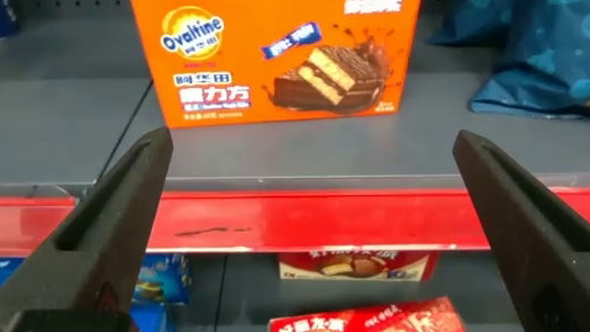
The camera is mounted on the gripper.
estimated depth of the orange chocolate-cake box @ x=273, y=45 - 27cm
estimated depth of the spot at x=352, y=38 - 27cm
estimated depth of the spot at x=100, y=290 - 7cm
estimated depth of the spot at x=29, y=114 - 32cm
